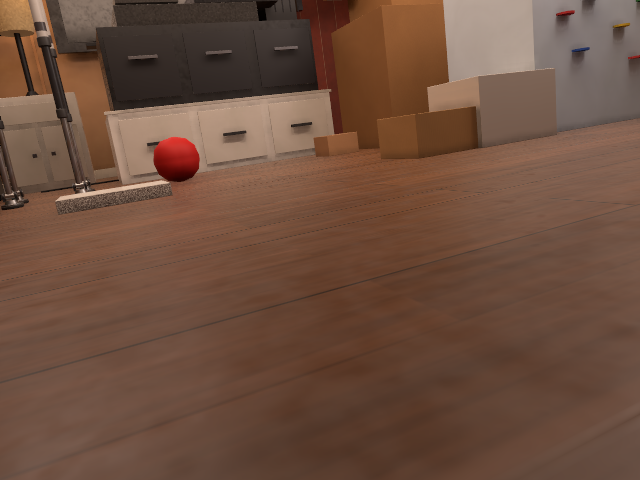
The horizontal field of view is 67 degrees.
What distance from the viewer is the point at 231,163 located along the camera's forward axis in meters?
3.37

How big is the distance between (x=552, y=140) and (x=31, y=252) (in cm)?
188.4

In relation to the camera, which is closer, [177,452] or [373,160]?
[177,452]

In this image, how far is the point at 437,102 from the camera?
2.29 meters

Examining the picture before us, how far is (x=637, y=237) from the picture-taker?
1.769 feet

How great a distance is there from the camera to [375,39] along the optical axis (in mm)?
3036

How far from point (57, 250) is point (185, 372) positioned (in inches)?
29.75

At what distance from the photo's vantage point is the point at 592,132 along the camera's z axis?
6.905 feet

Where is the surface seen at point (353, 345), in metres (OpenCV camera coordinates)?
(0.026, 0.081, 0.369)

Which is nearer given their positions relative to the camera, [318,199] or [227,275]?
[227,275]

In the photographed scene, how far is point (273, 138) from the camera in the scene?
345.5 centimetres

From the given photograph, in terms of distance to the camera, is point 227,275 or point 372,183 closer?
point 227,275

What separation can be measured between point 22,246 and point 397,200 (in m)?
0.85

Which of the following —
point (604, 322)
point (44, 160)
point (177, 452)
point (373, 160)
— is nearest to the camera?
point (177, 452)

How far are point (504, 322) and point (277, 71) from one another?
11.079 feet

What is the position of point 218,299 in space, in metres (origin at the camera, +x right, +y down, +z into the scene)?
(-0.110, 0.065, 0.525)

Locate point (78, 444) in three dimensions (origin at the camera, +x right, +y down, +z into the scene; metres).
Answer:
(-0.145, 0.122, 0.289)

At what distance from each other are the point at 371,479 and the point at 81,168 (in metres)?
2.86

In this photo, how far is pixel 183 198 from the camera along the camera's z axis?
168.7cm

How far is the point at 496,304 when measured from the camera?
40.9cm

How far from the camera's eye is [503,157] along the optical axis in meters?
1.58

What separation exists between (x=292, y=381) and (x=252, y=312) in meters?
0.15

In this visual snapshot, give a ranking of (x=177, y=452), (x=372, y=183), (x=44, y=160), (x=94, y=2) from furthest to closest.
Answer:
(x=94, y=2)
(x=44, y=160)
(x=372, y=183)
(x=177, y=452)
